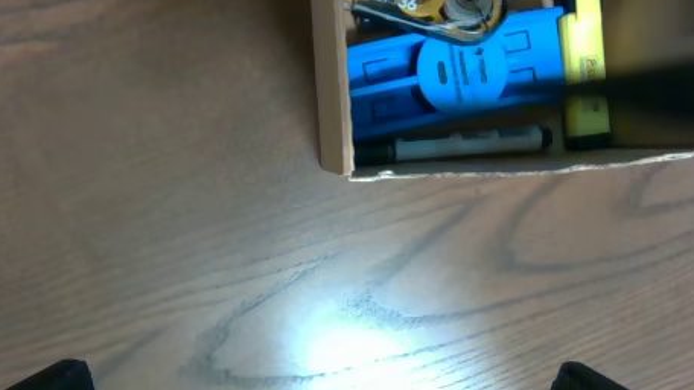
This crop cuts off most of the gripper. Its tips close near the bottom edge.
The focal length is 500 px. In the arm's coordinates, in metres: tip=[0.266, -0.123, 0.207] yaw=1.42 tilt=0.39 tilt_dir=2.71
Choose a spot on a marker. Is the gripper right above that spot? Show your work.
Marker: at (515, 139)
Where the gripper would land: (277, 238)
Error right in the picture ≈ 0.145 m
Error up in the picture ≈ 0.063 m
Picture right, in the arm's axes = (cos(yaw), sin(yaw)) = (cos(1.42), sin(1.42)) = (0.150, 0.989)
Picture up, in the arm's axes = (-sin(yaw), cos(yaw)) = (-0.989, 0.150)
Move = error right · picture right + error up · picture up = 0.145 · (0.150, 0.989) + 0.063 · (-0.989, 0.150) = (-0.041, 0.153) m
Target = tip + move = (0.266, -0.123) + (-0.041, 0.153) = (0.225, 0.030) m
Length of the move = √((-0.041)² + 0.153²) = 0.158 m
Lined up (within 0.02 m)? 0.158 ≥ 0.02, so no
